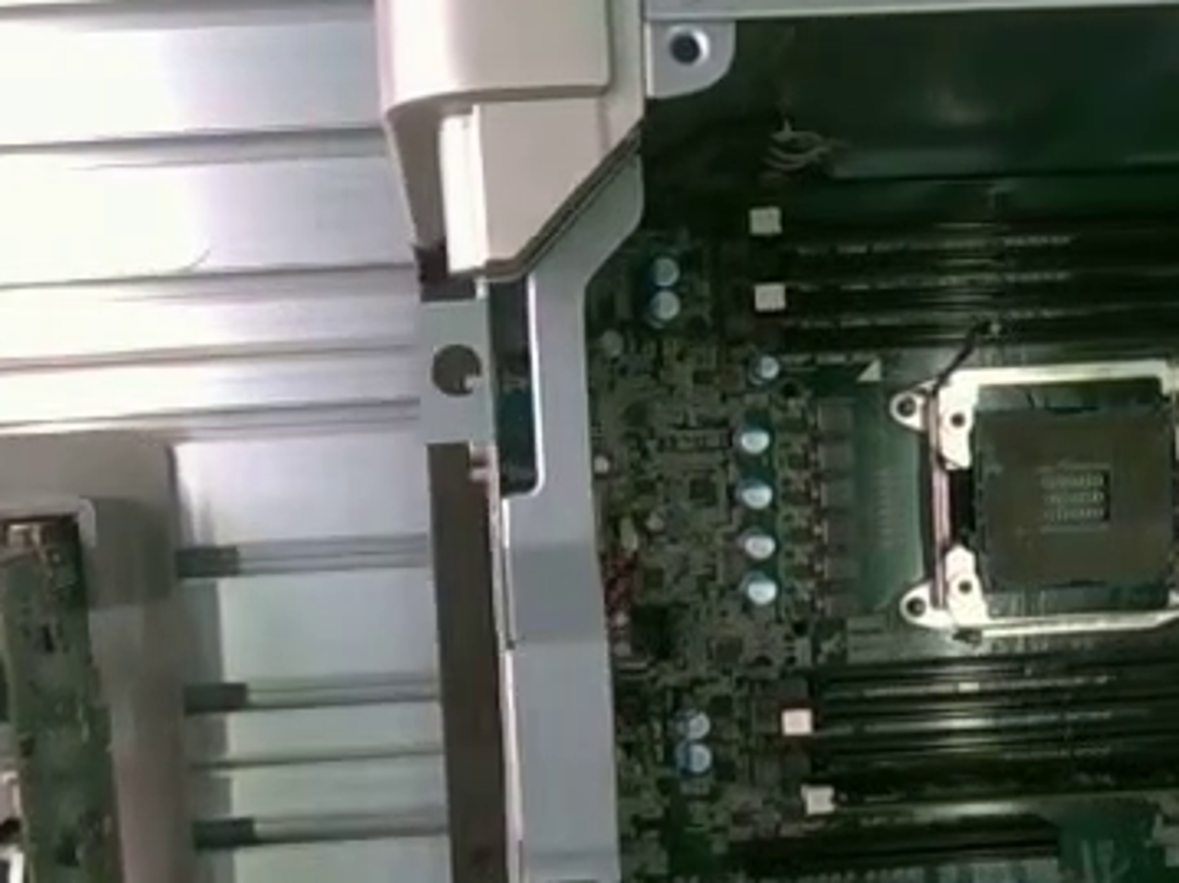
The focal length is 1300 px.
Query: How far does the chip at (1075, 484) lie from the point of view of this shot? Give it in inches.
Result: About 14.3in
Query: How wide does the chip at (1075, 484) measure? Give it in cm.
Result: About 5.8cm
